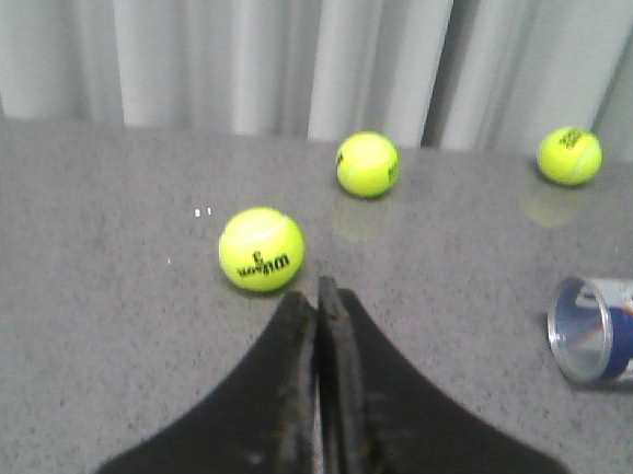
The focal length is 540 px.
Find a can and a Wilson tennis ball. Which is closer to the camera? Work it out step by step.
Can: at (605, 321), depth ~ 35.7 cm
Wilson tennis ball: at (571, 151), depth ~ 60.1 cm
Compare the depths: 35.7 < 60.1
Closer to the camera: can
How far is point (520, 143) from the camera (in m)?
0.719
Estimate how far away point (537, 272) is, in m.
0.501
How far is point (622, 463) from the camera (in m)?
0.344
